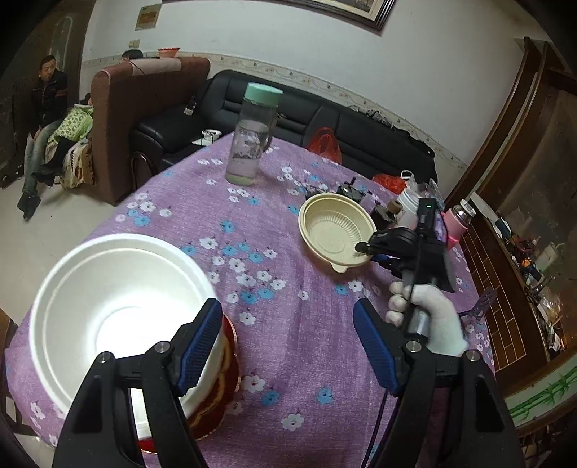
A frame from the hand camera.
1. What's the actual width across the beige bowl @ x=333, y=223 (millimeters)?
~145 mm
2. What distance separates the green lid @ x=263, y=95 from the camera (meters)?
~0.321 m
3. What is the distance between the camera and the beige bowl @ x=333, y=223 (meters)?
~0.407 m
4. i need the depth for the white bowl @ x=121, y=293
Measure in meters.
~0.150 m
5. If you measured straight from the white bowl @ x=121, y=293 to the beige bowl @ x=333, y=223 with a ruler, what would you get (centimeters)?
~35.4 cm
